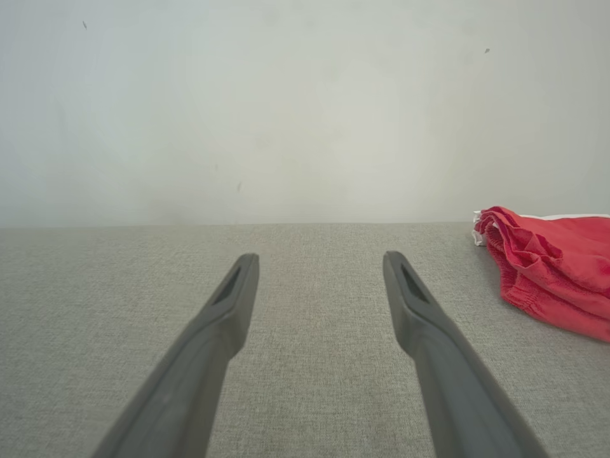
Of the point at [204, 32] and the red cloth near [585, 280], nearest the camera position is the red cloth near [585, 280].
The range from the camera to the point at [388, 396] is 6.8 inches.
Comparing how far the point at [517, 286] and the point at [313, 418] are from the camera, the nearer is the point at [313, 418].
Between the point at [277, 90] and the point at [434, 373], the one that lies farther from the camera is the point at [277, 90].
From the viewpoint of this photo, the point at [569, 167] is 18.8 inches away.
